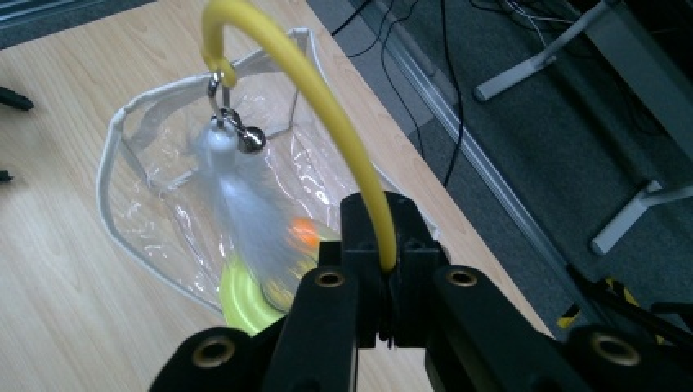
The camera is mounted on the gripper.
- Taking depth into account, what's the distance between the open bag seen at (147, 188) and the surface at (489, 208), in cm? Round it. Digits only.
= 126
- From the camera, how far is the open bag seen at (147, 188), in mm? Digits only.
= 448
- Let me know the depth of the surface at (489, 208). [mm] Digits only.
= 1406
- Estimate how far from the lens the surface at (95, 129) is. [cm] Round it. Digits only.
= 45
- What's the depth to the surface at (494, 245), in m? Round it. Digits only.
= 1.37
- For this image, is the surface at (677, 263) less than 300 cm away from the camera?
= yes
